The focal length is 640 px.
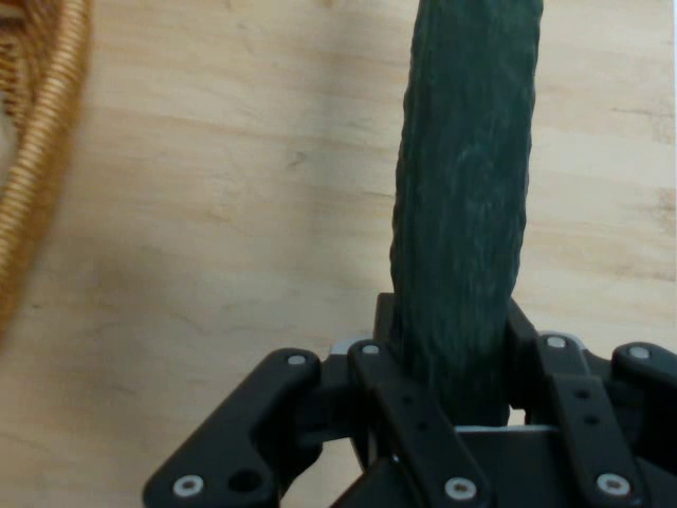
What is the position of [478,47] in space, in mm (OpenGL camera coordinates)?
(34, 50, -155)

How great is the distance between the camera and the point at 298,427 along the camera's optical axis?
141 mm

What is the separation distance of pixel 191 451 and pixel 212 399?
0.172 metres

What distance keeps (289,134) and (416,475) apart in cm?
23.8

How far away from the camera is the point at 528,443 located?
0.376 feet

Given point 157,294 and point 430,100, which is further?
point 157,294

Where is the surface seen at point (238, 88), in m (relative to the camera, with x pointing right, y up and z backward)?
(-0.050, 0.082, -0.318)

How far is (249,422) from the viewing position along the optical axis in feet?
0.393

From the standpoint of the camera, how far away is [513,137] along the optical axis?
0.157 meters

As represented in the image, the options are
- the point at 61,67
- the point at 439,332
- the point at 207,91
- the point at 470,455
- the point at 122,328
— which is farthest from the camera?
the point at 207,91

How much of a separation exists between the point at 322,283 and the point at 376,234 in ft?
0.116

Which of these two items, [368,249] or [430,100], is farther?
[368,249]

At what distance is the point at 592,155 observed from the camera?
0.325 metres

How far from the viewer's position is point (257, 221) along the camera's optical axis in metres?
0.301

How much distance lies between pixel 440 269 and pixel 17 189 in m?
0.148

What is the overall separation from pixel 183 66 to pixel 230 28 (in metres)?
0.032

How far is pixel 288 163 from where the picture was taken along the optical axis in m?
0.310

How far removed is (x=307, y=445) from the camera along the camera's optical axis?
0.143 meters

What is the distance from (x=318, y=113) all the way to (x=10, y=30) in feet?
0.494

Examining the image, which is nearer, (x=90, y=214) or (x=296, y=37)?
(x=90, y=214)

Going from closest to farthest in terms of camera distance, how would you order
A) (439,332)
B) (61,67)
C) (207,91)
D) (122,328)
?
1. (439,332)
2. (61,67)
3. (122,328)
4. (207,91)

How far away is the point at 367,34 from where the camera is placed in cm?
33.3

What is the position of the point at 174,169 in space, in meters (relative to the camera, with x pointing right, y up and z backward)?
(-0.078, 0.040, -0.304)
